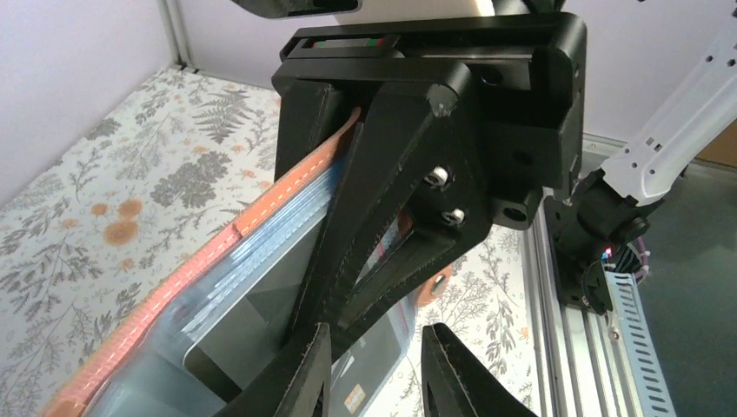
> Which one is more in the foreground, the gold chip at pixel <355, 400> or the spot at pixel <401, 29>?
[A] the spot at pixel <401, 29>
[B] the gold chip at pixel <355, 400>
[A] the spot at pixel <401, 29>
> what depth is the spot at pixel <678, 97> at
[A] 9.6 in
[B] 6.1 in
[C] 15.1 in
[C] 15.1 in
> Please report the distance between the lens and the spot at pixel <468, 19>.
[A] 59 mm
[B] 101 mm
[B] 101 mm
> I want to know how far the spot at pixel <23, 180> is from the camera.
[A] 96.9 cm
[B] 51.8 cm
[B] 51.8 cm
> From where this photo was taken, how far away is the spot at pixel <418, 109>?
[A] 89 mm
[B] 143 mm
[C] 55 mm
[A] 89 mm
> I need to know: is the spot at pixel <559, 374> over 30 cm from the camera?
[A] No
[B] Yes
[B] Yes
